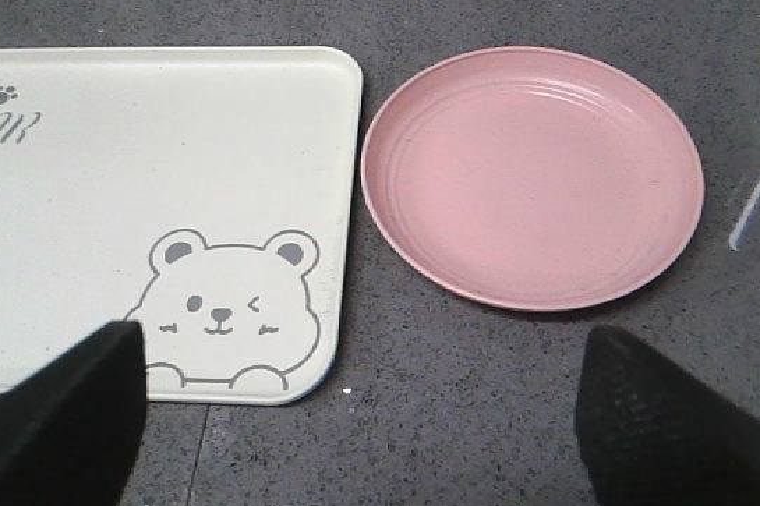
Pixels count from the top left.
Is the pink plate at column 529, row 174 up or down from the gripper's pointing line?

down

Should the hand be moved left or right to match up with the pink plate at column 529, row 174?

right

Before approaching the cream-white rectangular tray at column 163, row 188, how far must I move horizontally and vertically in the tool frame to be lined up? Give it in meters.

0.131 meters to the left, 0.085 meters down

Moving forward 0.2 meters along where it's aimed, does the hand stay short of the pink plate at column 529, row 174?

yes

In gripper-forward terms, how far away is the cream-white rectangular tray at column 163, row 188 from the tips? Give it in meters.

about 0.328 meters

